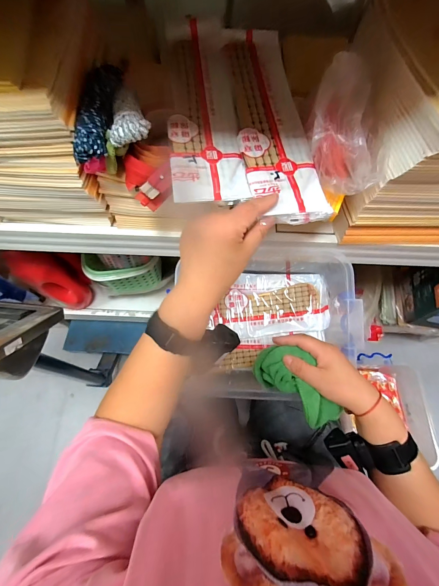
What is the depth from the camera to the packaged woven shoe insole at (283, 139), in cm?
35.2
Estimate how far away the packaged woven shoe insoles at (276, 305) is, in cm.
55.0
